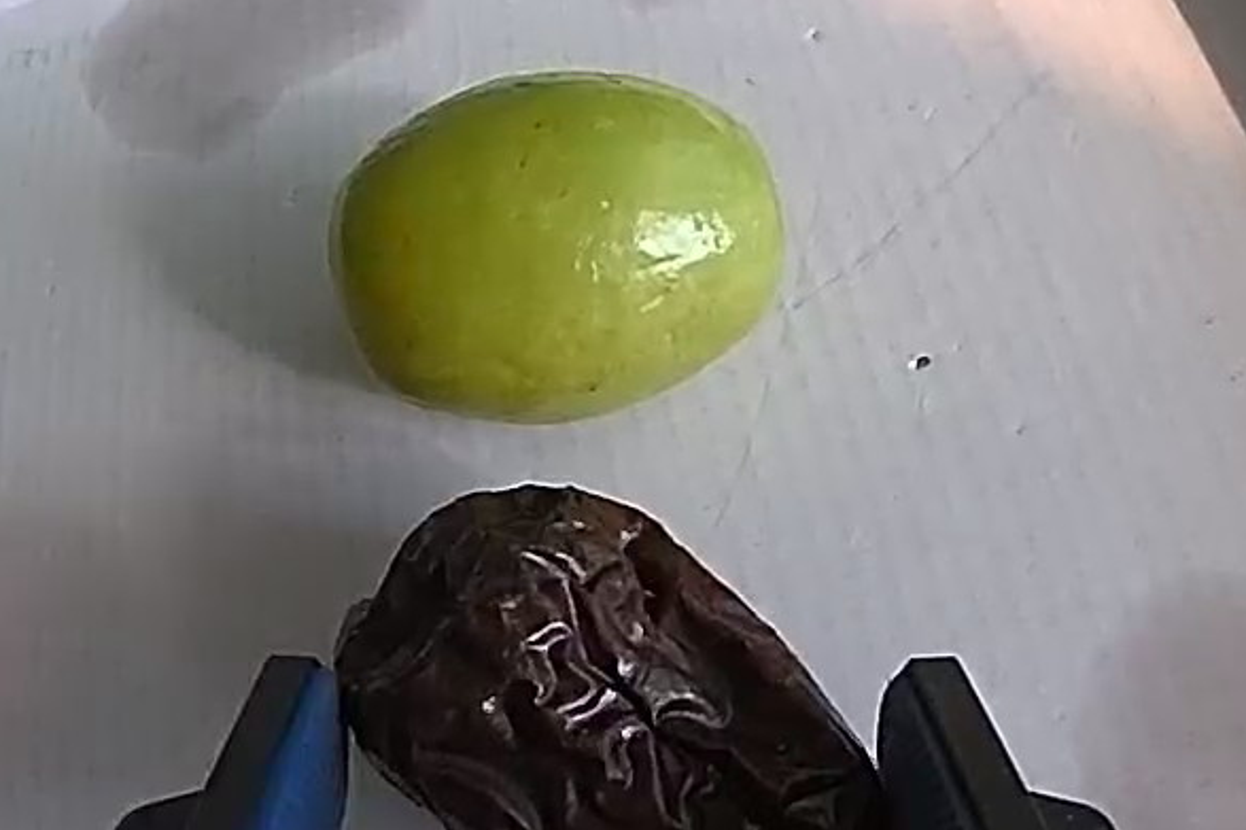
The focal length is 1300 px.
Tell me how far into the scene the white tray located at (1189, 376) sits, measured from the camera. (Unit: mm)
147 millimetres

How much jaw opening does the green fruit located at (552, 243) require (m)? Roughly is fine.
0.05 metres

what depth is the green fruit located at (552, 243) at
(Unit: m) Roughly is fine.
0.13 metres

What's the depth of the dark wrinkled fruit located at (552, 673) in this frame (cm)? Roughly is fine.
11 centimetres

